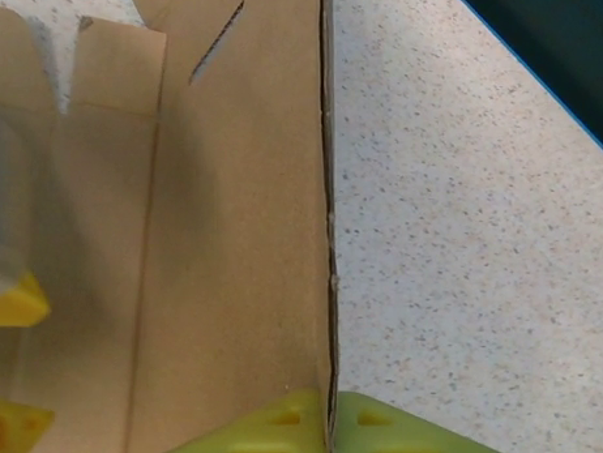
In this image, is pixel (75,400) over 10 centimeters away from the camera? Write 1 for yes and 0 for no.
1
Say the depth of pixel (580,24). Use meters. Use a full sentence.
Seen from the camera, pixel (580,24) lies at a depth of 0.410 meters.
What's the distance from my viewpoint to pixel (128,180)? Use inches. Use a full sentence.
In camera coordinates, pixel (128,180) has a depth of 10.6 inches.
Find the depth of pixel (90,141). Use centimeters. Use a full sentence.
In this image, the depth of pixel (90,141) is roughly 26.8 centimeters.
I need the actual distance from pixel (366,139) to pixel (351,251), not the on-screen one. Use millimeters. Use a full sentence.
The segment joining pixel (366,139) and pixel (351,251) has a length of 82 millimeters.
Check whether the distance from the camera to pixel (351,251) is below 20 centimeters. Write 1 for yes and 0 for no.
0
